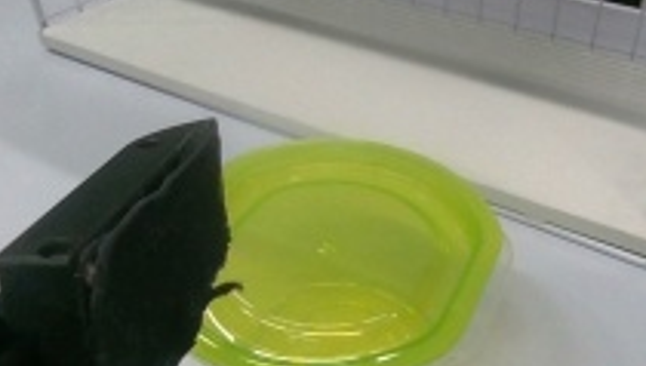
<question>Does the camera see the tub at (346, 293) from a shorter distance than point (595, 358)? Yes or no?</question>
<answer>Yes</answer>
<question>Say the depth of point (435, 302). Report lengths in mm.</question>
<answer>About 190 mm</answer>
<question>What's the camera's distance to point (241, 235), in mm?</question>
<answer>About 220 mm</answer>
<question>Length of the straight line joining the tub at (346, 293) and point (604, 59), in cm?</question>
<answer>About 27 cm</answer>
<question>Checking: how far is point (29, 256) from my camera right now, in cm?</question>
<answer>About 7 cm</answer>
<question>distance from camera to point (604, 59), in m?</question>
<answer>About 0.38 m</answer>
